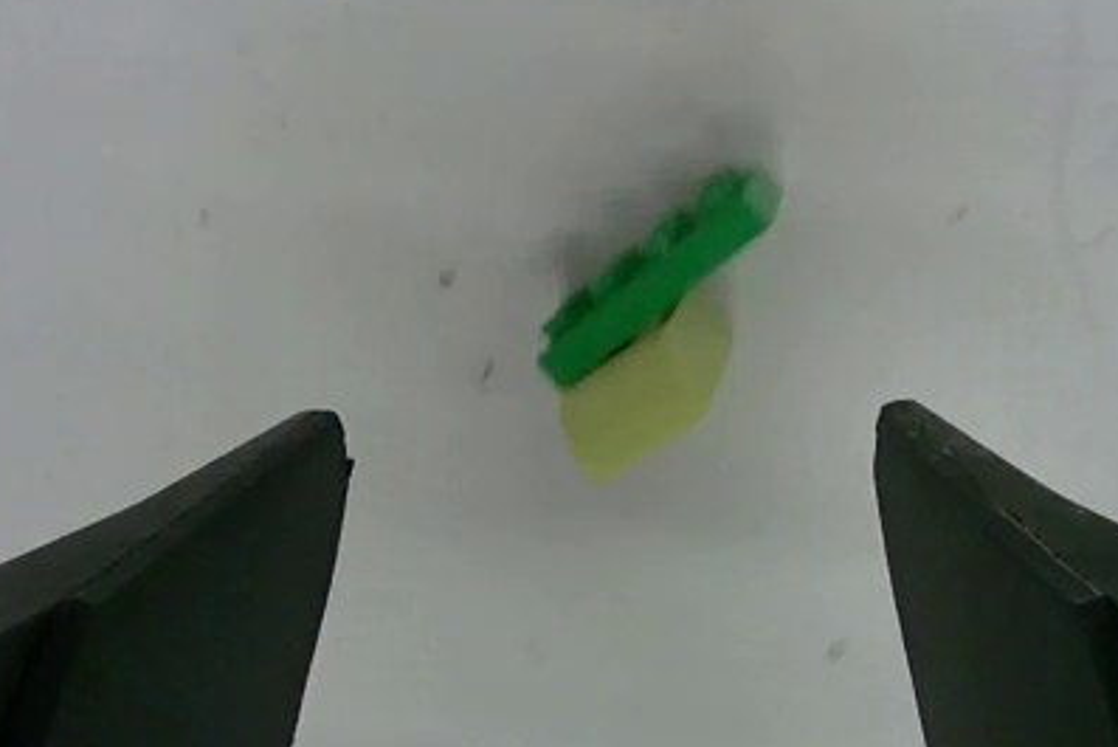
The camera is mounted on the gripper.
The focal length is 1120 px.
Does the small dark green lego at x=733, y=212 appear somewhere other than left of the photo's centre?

yes

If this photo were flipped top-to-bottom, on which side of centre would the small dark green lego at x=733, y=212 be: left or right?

right

